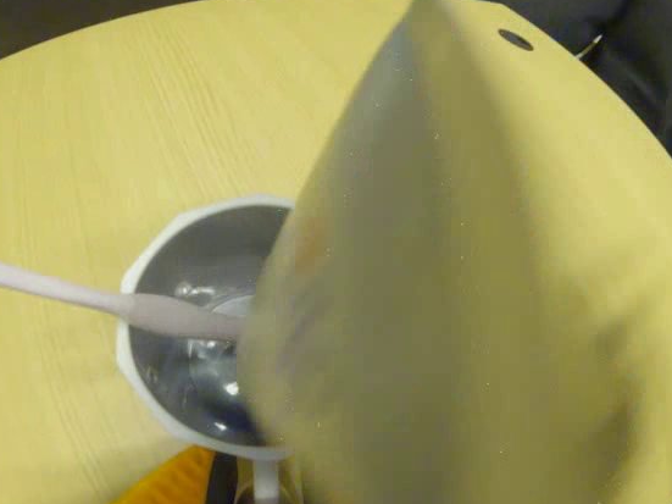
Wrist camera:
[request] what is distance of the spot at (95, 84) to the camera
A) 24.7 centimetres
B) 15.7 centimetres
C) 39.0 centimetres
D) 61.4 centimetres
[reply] A
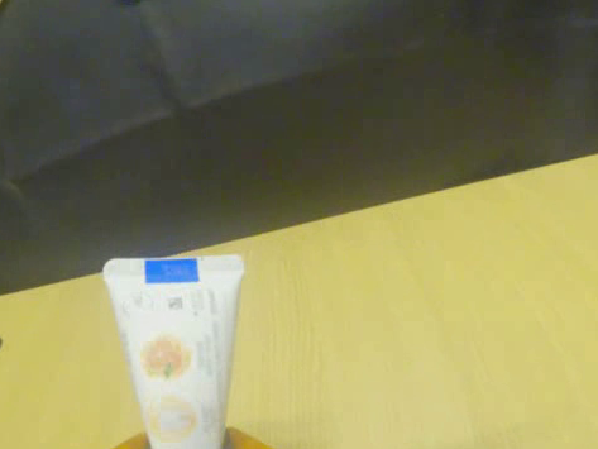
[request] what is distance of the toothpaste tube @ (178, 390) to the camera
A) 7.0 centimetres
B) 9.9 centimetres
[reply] B
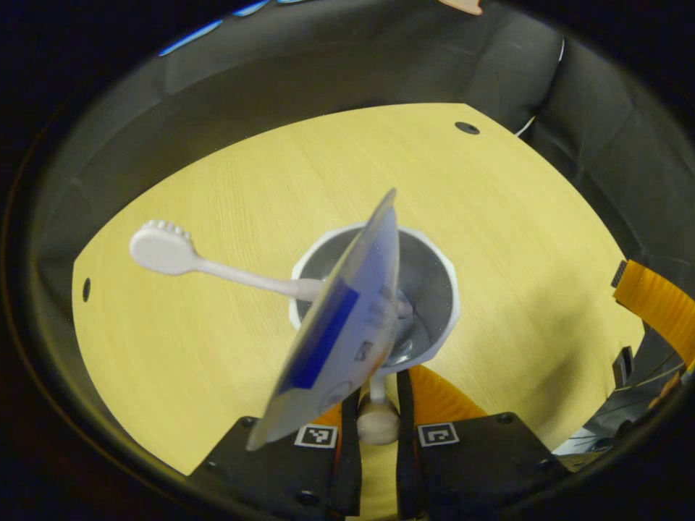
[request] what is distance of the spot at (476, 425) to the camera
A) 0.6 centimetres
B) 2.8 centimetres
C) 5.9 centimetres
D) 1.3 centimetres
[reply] C
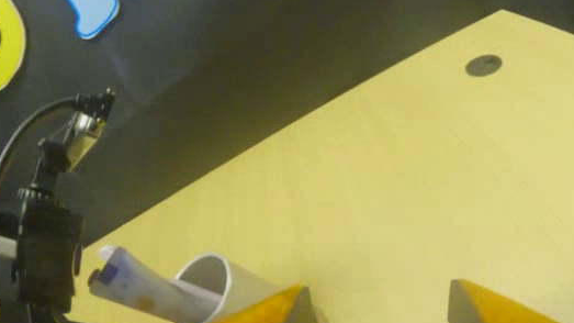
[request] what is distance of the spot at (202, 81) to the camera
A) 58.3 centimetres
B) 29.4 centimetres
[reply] A
